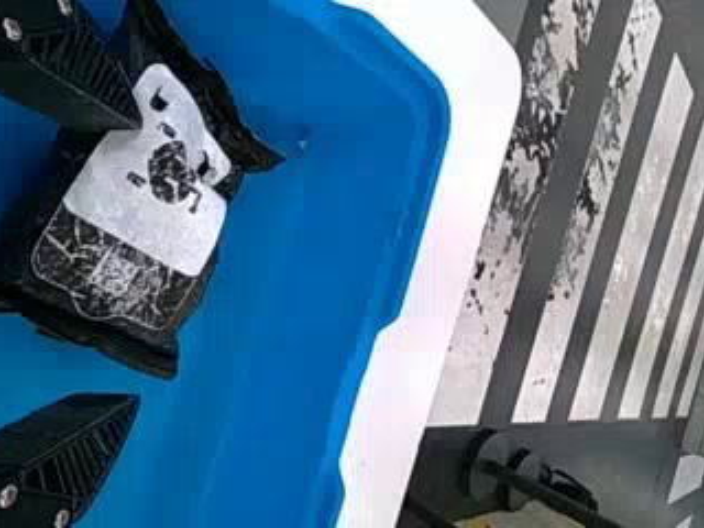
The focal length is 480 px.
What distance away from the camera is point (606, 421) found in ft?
11.18

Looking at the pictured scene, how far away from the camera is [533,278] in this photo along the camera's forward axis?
2.22 m

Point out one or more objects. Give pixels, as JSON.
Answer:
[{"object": "black packet", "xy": [137, 207]}]

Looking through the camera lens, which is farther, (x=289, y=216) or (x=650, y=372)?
(x=650, y=372)

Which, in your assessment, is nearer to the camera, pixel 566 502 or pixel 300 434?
pixel 300 434

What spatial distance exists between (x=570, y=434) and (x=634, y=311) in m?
0.99

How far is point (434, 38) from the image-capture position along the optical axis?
33.0 cm

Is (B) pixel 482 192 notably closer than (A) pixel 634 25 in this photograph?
Yes

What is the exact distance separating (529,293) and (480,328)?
38.6 cm

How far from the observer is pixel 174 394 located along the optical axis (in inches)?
10.37

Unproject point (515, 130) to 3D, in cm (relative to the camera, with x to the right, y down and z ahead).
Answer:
(62.2, -51.1, 187.2)

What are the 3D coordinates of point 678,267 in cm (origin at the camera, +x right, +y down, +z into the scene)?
(254.6, 2.5, 392.3)

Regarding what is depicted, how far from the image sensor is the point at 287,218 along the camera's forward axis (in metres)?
0.27

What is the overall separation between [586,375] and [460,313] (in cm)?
155.0

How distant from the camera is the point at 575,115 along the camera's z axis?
2.19 m

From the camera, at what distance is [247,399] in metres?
0.26

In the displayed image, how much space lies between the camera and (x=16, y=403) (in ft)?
0.70

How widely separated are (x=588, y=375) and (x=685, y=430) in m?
3.47
